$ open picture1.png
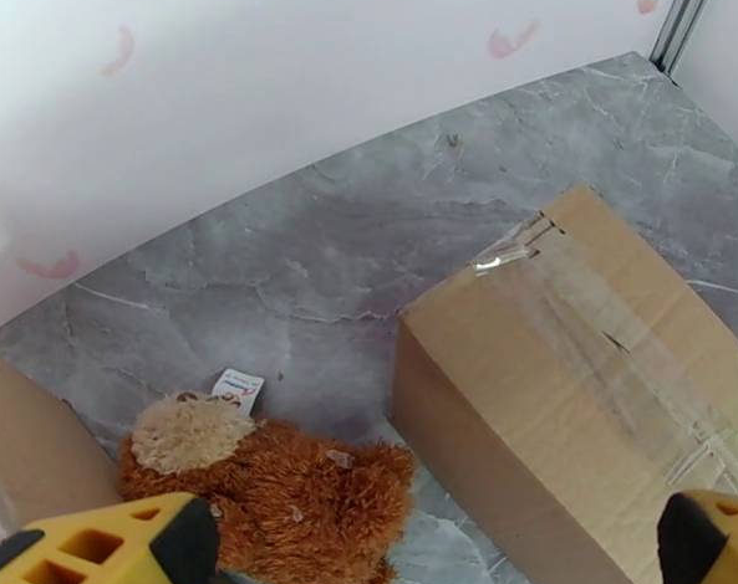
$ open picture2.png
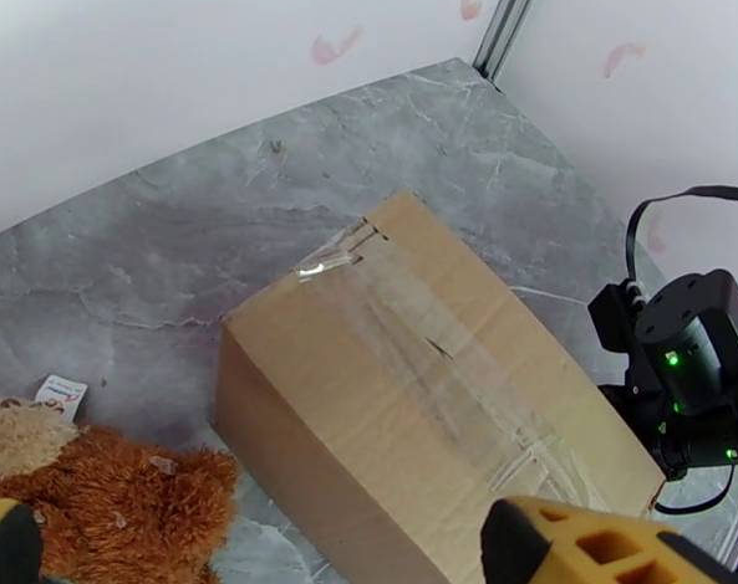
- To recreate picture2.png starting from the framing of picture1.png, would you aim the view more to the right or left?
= right
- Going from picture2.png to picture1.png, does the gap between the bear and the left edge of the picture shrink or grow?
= grow
